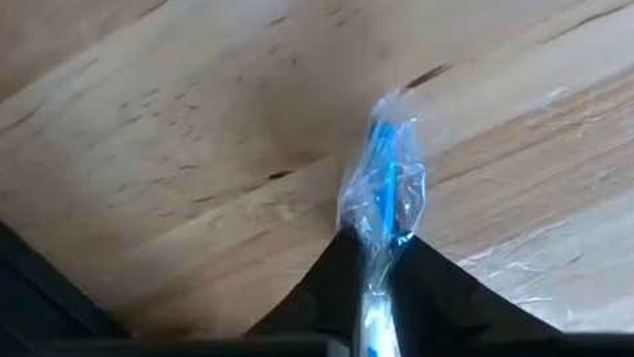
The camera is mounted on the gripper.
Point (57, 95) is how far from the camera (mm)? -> About 83 mm
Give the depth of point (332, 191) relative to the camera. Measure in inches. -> About 3.7 in
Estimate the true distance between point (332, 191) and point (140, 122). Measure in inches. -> About 1.6 in
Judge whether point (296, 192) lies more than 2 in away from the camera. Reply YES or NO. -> YES
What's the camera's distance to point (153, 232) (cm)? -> About 10.0 cm
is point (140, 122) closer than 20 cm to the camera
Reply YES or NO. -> YES
